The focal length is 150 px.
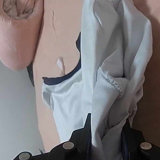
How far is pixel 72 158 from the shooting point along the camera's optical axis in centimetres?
7.4

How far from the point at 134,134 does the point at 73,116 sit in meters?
0.195

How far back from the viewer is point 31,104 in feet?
7.364

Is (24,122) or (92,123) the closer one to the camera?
(92,123)

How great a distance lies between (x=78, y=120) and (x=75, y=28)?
0.703 ft

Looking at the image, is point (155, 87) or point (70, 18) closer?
point (155, 87)

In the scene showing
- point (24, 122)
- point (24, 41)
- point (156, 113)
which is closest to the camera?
point (156, 113)

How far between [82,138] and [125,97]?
0.144 ft

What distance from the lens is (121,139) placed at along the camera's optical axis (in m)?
0.093

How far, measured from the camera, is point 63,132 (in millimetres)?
312

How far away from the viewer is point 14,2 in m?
0.887

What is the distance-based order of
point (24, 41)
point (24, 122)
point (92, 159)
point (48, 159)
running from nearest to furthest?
1. point (48, 159)
2. point (92, 159)
3. point (24, 41)
4. point (24, 122)

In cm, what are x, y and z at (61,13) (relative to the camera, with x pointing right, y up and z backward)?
(-7.0, 22.6, -46.3)

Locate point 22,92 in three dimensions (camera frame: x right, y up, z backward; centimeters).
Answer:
(-94.4, -19.1, -226.5)

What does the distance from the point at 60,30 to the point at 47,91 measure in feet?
0.728

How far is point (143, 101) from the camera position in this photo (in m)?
0.154

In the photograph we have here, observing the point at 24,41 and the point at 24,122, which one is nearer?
the point at 24,41

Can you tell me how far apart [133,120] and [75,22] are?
27.1 centimetres

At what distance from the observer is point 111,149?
0.304 ft

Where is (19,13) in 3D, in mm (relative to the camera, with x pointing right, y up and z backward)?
(-439, 446, -876)

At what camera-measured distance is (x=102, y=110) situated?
0.097m

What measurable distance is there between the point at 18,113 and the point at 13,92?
34.3 centimetres

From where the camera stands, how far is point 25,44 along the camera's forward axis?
3.029 feet
